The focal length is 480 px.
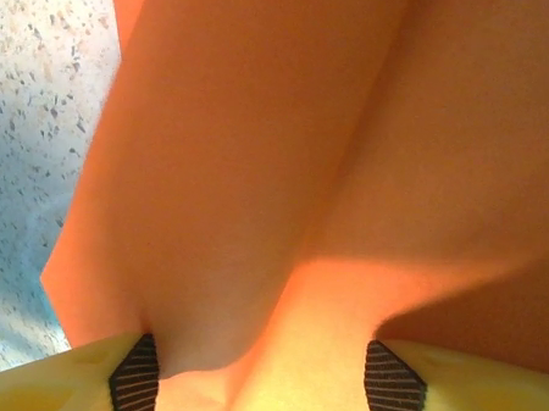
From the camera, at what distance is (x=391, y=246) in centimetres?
7.9

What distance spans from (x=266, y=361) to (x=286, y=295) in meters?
0.017

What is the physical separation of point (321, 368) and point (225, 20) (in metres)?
0.069

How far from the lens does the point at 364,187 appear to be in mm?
78

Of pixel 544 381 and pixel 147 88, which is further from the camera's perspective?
pixel 147 88

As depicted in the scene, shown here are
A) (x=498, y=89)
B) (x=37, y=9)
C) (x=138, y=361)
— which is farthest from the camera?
(x=37, y=9)

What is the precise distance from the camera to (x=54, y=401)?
0.069 m

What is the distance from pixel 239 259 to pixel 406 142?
4.0cm

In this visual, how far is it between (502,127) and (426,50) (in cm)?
1.4

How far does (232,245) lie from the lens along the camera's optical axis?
0.305 feet

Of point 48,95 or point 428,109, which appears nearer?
point 428,109

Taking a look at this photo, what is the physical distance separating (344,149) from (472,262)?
0.086ft

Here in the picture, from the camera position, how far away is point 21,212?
170mm

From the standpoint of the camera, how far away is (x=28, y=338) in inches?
8.65

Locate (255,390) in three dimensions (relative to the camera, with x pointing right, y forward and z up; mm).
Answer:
(-4, 109, -41)

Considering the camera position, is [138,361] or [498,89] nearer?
[498,89]

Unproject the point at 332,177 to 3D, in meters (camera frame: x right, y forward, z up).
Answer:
(0.010, 0.083, 0.005)

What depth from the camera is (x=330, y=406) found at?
4.01 inches

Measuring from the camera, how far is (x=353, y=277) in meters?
0.085

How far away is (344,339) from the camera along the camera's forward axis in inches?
3.61

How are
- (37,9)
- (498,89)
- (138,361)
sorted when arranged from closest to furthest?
(498,89), (138,361), (37,9)

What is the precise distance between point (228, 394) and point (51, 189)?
8.7 cm

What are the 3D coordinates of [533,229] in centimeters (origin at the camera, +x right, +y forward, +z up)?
(3.6, 6.7, -0.3)
